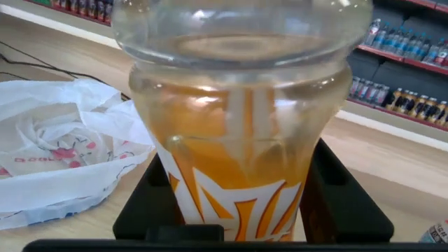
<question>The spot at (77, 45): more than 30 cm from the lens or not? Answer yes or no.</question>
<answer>Yes</answer>
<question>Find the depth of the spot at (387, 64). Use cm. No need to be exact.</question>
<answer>About 172 cm</answer>
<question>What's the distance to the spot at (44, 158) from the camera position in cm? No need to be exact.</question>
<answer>About 37 cm</answer>
